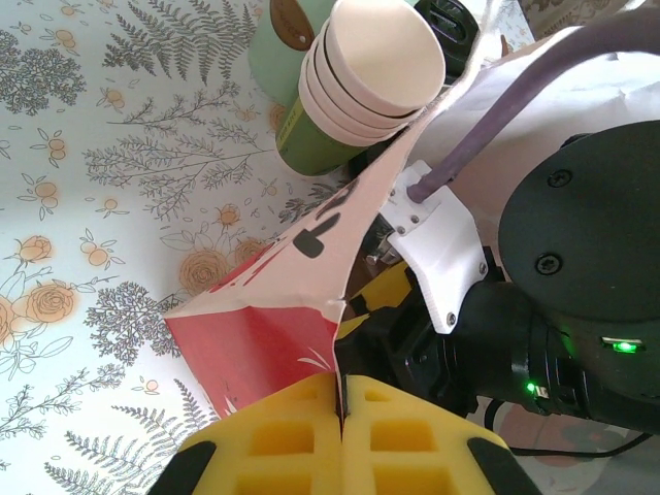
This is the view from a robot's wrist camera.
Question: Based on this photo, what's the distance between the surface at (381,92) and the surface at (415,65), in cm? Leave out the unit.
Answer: 4.5

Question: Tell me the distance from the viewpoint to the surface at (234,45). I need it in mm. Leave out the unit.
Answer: 392

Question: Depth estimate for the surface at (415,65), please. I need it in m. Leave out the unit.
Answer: 0.272

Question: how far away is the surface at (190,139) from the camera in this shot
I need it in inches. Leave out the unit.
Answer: 13.7

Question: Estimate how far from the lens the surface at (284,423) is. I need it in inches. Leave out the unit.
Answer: 2.8

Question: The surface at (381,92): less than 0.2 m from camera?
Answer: no

